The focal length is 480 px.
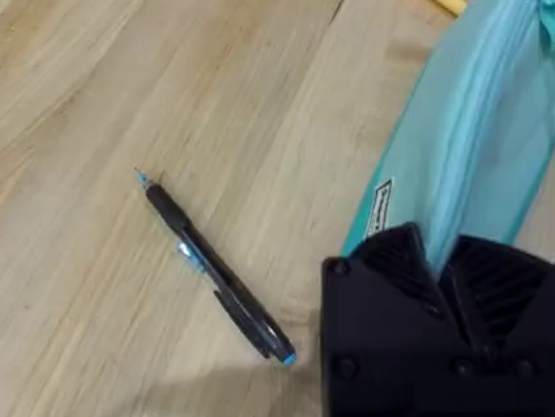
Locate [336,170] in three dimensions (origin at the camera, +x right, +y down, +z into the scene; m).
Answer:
(0.037, -0.023, 0.293)

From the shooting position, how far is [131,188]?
30.0 centimetres

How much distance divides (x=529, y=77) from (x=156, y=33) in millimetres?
254

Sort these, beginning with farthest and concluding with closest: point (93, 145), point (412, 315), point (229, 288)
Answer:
point (93, 145), point (229, 288), point (412, 315)

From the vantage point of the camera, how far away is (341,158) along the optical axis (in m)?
0.30

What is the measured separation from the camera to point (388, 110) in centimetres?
30.7

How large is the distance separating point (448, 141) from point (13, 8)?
0.34 m

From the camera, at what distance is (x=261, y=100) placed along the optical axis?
31.8 cm

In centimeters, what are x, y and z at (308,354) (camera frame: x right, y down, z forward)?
(1.7, 7.8, 25.1)

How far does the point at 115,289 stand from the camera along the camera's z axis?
275mm

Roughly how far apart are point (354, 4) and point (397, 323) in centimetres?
27.9

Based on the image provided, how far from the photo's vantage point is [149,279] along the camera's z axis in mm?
276

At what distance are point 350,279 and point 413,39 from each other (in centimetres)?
23.6

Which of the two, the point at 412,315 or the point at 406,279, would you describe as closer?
the point at 412,315

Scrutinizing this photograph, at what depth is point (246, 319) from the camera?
25.3 centimetres

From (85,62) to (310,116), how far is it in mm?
164

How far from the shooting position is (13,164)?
31.5 cm

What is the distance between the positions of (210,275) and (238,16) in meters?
0.20

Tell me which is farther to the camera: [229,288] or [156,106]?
[156,106]

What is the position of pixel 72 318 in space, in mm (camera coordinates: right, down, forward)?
(-112, 60, 271)

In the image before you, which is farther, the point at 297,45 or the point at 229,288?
the point at 297,45

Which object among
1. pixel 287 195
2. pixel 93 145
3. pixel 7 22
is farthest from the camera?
pixel 7 22

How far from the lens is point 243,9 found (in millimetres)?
352
